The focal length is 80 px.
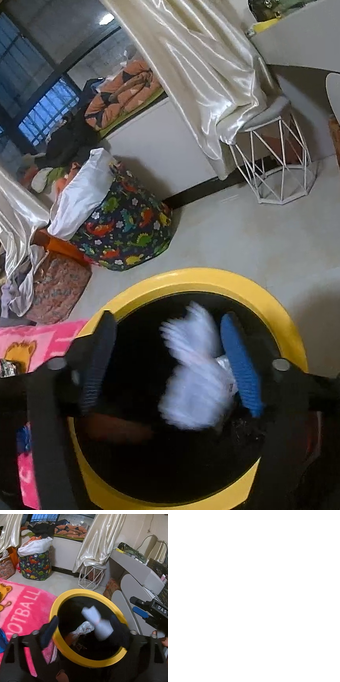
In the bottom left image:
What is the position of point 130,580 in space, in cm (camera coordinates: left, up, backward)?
(-39.7, 14.6, -58.3)

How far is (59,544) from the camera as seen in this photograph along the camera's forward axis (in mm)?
1044

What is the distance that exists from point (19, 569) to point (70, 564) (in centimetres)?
98.9

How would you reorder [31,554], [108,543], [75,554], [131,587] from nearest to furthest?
[131,587], [31,554], [108,543], [75,554]

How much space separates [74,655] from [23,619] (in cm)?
16.7

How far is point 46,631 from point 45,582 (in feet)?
3.80

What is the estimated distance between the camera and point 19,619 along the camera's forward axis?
164mm

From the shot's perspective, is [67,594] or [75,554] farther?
[75,554]

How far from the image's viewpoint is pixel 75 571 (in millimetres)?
1218

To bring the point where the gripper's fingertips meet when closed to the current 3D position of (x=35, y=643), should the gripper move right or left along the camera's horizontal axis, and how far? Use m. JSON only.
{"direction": "left", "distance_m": 0.044}

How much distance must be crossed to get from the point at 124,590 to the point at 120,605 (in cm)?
13.7

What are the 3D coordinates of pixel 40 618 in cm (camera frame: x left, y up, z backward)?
(12.8, -6.0, -20.2)

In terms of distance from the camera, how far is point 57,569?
1347 millimetres

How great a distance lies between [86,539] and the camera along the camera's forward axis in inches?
35.07

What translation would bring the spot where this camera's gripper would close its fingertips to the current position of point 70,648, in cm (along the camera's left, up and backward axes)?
(2.6, -7.3, -0.6)

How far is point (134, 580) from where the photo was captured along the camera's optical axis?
1.783 feet

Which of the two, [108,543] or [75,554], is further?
[75,554]

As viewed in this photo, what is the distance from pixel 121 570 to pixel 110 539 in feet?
2.05

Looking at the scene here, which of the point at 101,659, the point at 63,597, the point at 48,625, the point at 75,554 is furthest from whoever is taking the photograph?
the point at 75,554

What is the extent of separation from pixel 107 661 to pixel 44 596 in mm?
288

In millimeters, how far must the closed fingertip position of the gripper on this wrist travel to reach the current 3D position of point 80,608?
185

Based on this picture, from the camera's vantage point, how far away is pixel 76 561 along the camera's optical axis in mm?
1086

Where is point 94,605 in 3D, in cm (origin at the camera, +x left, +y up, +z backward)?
(-4.5, -3.1, -33.2)

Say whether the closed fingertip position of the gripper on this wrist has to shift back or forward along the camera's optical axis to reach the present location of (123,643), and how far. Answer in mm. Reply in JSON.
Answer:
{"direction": "back", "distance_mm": 62}

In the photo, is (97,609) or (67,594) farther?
(97,609)

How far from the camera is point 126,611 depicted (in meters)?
0.57

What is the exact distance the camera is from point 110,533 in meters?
0.77
